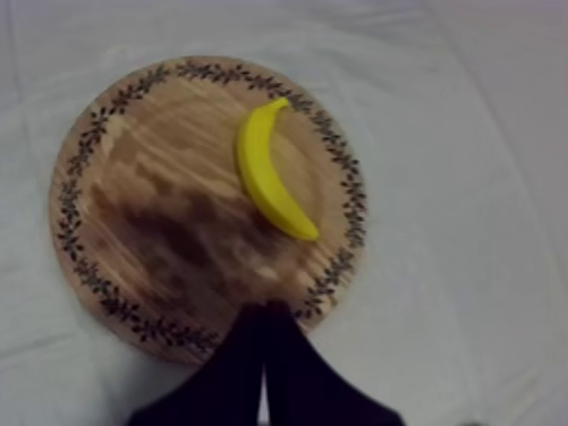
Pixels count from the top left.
**Question:** ok so pixel column 341, row 337 and pixel column 553, row 265, which one is further away from the camera in this shot
**Answer:** pixel column 553, row 265

**Question:** Is it the case that pixel column 346, row 238 lies farther from the camera than pixel column 64, row 280? Yes or no?
**Answer:** yes

**Question:** Of pixel column 395, row 156 and pixel column 159, row 284, which has the smaller depth?
**Answer:** pixel column 159, row 284

**Question:** Now find how far pixel column 341, row 337 is from pixel column 64, row 280. [mm] Roughly is fine. Just the number.
**Answer:** 264

**Question:** Estimate how far from the lens pixel column 263, row 42 is. [mm] Roughly is fine. Just the number.
**Answer:** 466

**Question:** How far apart are pixel column 263, row 42 and pixel column 395, row 156 in real space, point to point (mm)? Roughly is fine. Just the number.
**Answer:** 193

**Question:** Taking depth into account, what's the distance between pixel column 553, row 265 and pixel column 346, row 238 (mm)? Roughly is fine. Just the number.
**Answer:** 303

